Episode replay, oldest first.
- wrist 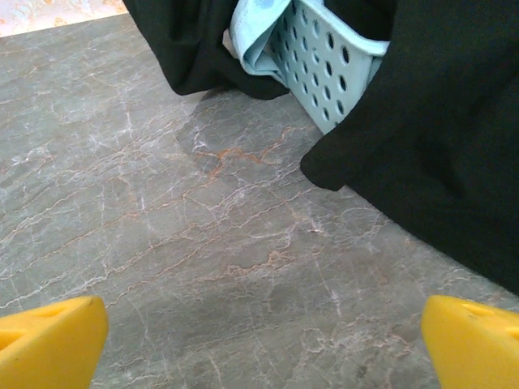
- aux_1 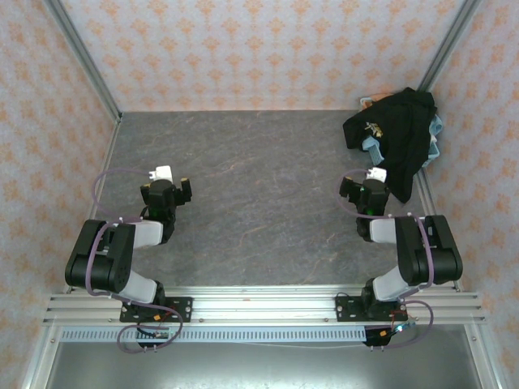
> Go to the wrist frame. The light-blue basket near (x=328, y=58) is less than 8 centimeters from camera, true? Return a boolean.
False
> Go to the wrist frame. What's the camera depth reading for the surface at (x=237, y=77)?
About 21.5 centimeters
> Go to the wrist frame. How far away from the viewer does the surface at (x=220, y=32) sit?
About 18.8 centimeters
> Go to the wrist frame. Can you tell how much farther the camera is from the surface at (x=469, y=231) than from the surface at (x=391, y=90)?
About 3.0 centimeters
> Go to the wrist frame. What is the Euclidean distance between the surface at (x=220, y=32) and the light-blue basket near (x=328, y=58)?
About 7.2 centimeters
